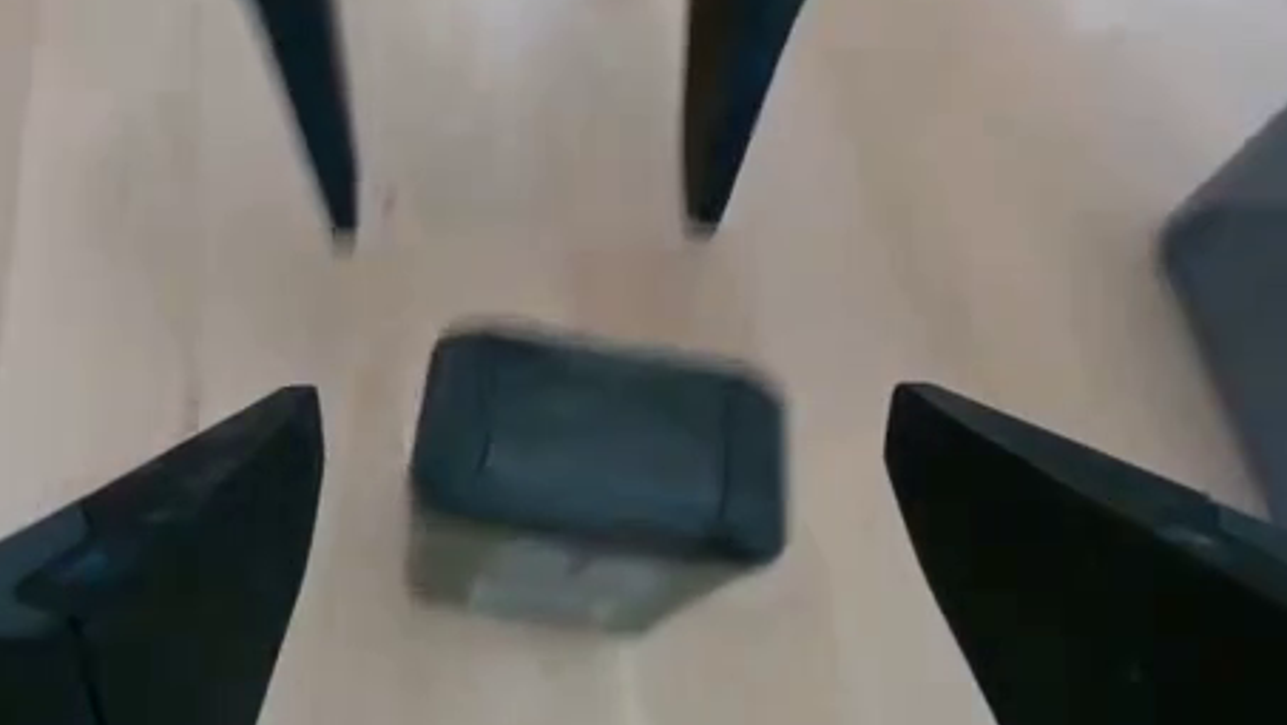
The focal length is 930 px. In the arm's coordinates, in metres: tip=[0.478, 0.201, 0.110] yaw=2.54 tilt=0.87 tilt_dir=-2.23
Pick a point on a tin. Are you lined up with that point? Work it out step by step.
Tin: at (598, 470)
Where the gripper would land if it went straight down: (572, 516)
Error right in the image: about 0.004 m
Error up in the image: about 0.006 m
Image right, in the arm's axes = (cos(yaw), sin(yaw)) = (cos(2.54), sin(2.54)) = (-0.824, 0.566)
Image up, in the arm's axes = (-sin(yaw), cos(yaw)) = (-0.566, -0.824)
Move = error right * image right + error up * image up = 0.004 * (-0.824, 0.566) + 0.006 * (-0.566, -0.824) = (-0.007, -0.003) m
New position = tip + move = (0.478, 0.201) + (-0.007, -0.003) = (0.471, 0.198) m
Length of the move = sqrt((-0.007)^2 + (-0.003)^2) = 0.008 m
Lined up (within 0.02 m)? 0.008 < 0.02, so yes
